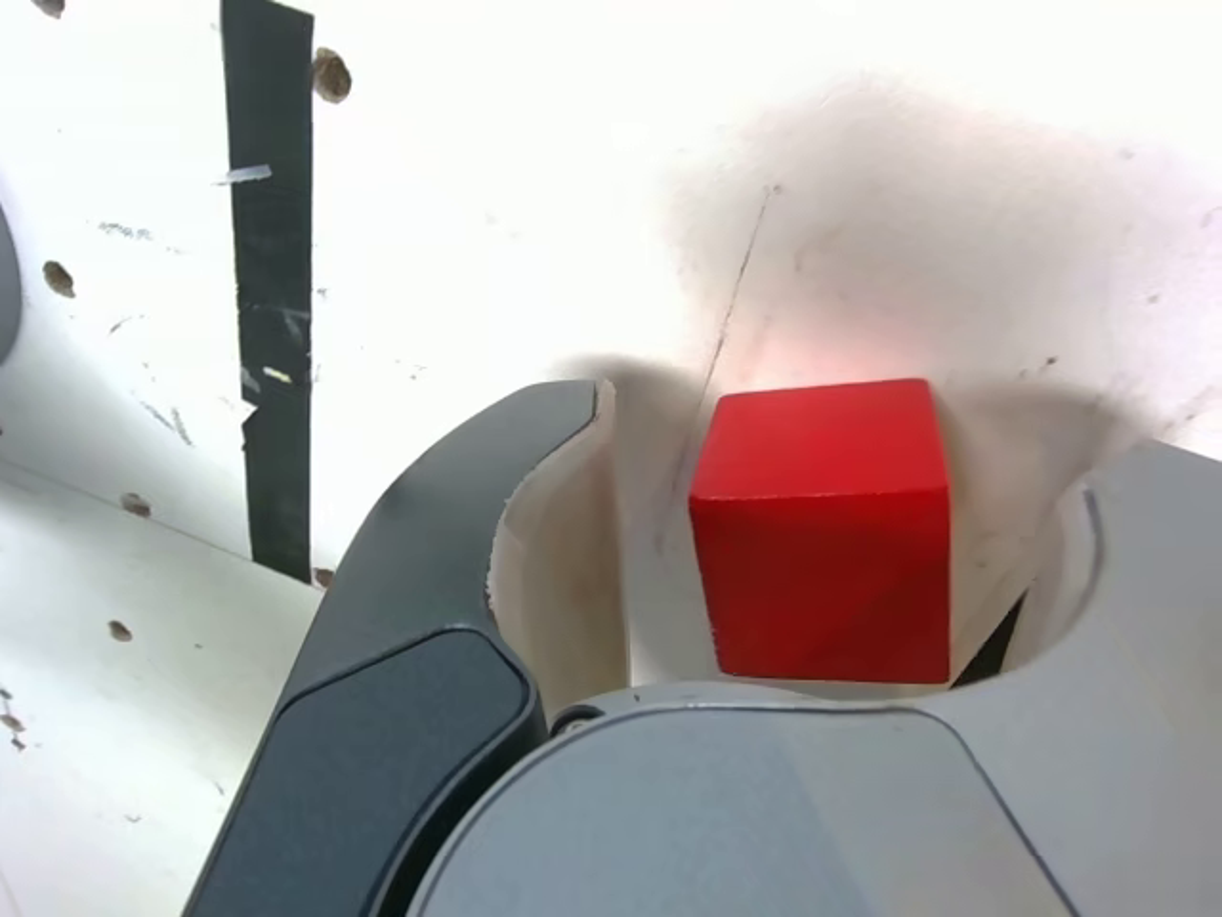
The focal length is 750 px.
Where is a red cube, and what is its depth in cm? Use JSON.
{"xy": [821, 491], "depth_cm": 11.6}
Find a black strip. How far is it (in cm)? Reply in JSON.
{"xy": [270, 39], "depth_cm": 14.3}
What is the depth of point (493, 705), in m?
0.066
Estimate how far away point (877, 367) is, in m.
0.143
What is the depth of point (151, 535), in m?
0.230
